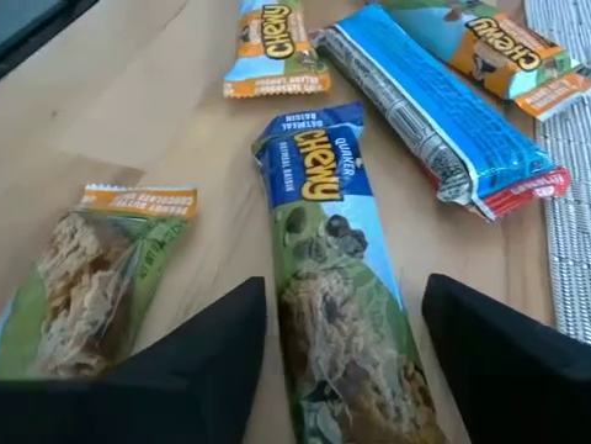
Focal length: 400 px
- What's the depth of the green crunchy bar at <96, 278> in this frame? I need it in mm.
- 103 mm
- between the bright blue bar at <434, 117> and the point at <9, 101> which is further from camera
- the point at <9, 101>
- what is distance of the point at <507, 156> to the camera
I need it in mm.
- 117 mm
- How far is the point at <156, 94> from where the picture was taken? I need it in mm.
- 165 mm
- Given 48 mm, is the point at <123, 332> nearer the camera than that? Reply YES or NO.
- NO
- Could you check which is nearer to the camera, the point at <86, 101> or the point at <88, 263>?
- the point at <88, 263>
